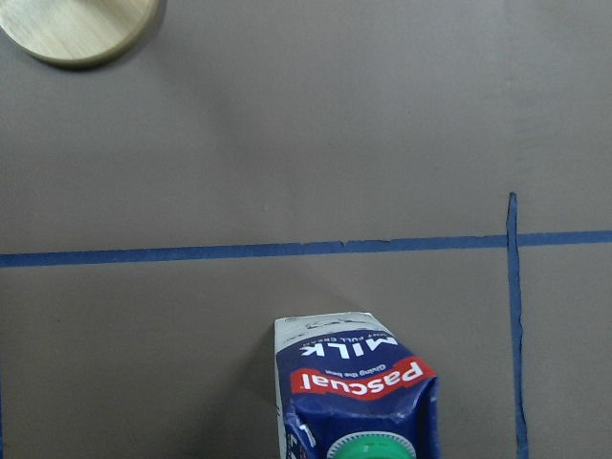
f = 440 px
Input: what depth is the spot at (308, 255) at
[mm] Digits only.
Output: 346
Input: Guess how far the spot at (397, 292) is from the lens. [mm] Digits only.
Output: 348
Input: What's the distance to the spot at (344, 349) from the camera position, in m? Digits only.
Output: 0.21
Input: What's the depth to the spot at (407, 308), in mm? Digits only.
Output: 349
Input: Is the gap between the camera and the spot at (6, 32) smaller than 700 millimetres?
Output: Yes
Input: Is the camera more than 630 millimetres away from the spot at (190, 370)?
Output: No
